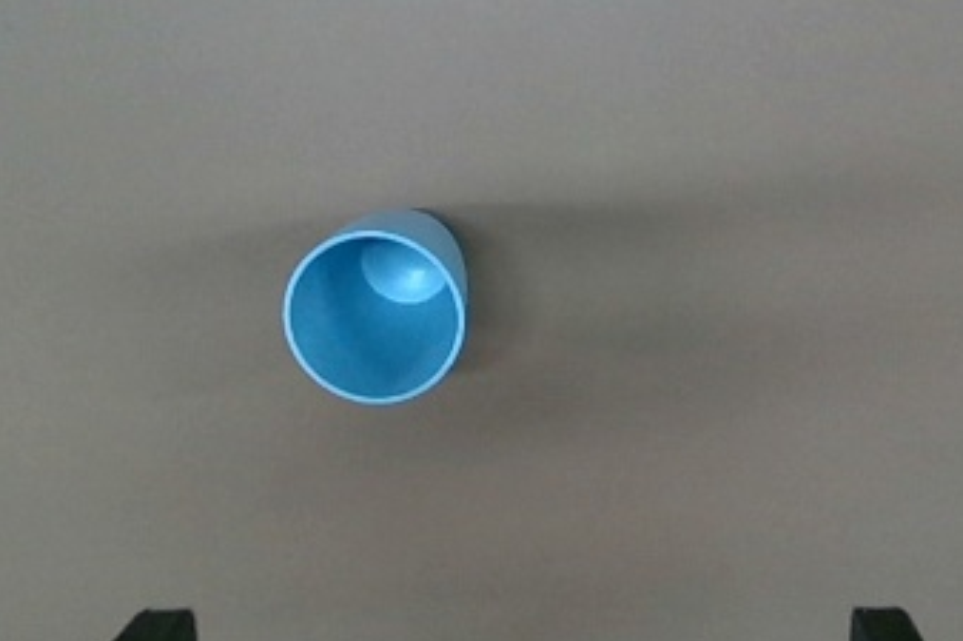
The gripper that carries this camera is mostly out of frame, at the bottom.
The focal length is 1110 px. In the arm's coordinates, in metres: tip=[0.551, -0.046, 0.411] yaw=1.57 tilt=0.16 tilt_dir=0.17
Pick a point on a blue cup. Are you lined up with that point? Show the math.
Blue cup: pixel (377, 300)
Going straight down, the gripper lands at: (556, 144)
Offset right in the picture ≈ -0.094 m
Offset up in the picture ≈ -0.078 m
Picture right, in the arm's axes = (cos(yaw), sin(yaw)) = (cos(1.57), sin(1.57)) = (0.001, 1.000)
Picture up, in the arm's axes = (-sin(yaw), cos(yaw)) = (-1.000, 0.001)
Move = offset right × picture right + offset up × picture up = -0.094 × (0.001, 1.000) + (-0.078) × (-1.000, 0.001) = (0.078, -0.094) m
New position = tip + move = (0.551, -0.046) + (0.078, -0.094) = (0.629, -0.140) m
Length of the move = √(0.078² + (-0.094)²) = 0.122 m
Lined up (within 0.02 m)? 0.122 ≥ 0.02, so no
